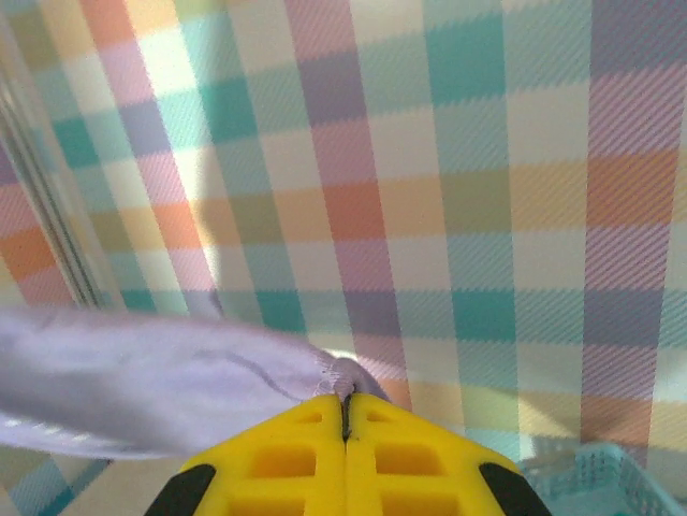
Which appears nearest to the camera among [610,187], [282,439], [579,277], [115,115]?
[282,439]

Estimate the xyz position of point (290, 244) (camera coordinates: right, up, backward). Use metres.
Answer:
(-0.079, 0.025, -0.696)

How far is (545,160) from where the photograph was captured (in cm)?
51.1

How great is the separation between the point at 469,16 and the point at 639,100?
8.17 inches

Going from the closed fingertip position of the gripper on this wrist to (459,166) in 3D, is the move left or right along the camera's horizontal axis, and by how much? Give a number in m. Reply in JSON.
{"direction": "right", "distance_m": 0.157}

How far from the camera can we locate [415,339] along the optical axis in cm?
68.2

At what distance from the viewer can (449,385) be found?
0.69m

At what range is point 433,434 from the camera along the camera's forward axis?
71 millimetres

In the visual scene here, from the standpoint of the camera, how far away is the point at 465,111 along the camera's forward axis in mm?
521

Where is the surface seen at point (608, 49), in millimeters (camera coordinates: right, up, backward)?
(288, 224, -447)

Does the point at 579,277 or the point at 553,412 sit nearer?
the point at 579,277

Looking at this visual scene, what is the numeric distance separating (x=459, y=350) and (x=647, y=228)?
302mm

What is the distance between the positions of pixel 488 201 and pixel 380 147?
0.531ft

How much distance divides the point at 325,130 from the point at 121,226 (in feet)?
1.56

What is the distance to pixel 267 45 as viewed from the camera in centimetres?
57.4

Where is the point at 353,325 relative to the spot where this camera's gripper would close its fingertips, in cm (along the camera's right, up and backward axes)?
(2.4, -7.6, -62.3)

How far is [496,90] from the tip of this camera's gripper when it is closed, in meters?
0.51

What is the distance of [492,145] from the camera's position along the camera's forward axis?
0.53 metres

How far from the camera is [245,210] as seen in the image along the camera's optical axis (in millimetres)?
699

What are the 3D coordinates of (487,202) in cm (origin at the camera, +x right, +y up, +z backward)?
(19.7, 7.5, -55.6)

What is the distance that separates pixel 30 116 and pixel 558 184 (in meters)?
0.91

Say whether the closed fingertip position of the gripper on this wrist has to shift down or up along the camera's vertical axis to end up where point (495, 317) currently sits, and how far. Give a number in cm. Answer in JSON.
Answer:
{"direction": "down", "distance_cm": 5.0}

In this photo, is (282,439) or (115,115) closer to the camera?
(282,439)

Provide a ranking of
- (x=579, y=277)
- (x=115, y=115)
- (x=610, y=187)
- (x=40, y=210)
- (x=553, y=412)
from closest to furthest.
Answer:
(x=610, y=187) < (x=579, y=277) < (x=553, y=412) < (x=115, y=115) < (x=40, y=210)

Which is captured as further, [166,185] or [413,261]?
[166,185]

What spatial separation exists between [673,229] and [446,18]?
14.35 inches

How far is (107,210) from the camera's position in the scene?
0.81 meters
